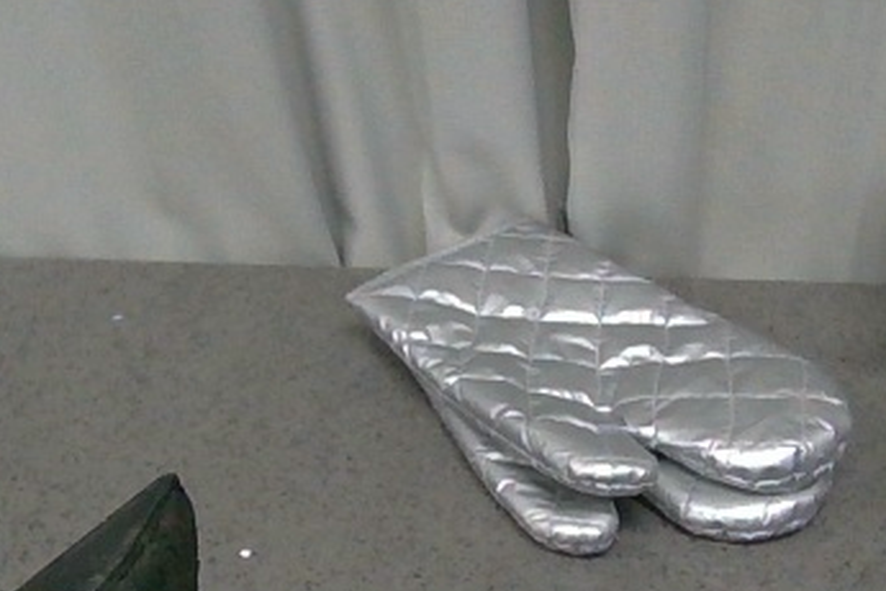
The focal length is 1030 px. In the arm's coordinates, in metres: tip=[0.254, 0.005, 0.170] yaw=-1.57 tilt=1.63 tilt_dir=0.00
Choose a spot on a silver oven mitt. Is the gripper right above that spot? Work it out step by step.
Silver oven mitt: pixel (571, 366)
Going straight down, the gripper lands: below the image
Gap right in the image ≈ 0.028 m
Gap up in the image ≈ 0.393 m
Image right, in the arm's axes = (cos(yaw), sin(yaw)) = (cos(-1.57), sin(-1.57)) = (0.001, -1.000)
Image up, in the arm's axes = (-sin(yaw), cos(yaw)) = (1.000, 0.001)
Move = gap right × image right + gap up × image up = 0.028 × (0.001, -1.000) + 0.393 × (1.000, 0.001) = (0.393, -0.028) m
Goal = tip + move = (0.254, 0.005) + (0.393, -0.028) = (0.647, -0.023) m
Distance to move = √(0.393² + (-0.028)²) = 0.394 m
Lined up (within 0.02 m)? 0.394 ≥ 0.02, so no
